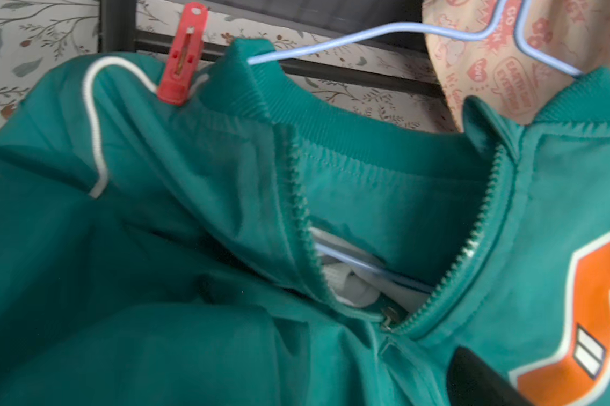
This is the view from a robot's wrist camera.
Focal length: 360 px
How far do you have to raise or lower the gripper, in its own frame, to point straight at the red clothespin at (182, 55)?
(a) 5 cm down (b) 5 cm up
(b) 5 cm up
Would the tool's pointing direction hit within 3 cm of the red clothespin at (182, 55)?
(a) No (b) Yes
(a) No
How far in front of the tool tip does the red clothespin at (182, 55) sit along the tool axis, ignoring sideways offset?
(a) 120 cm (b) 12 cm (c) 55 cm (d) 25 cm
(b) 12 cm
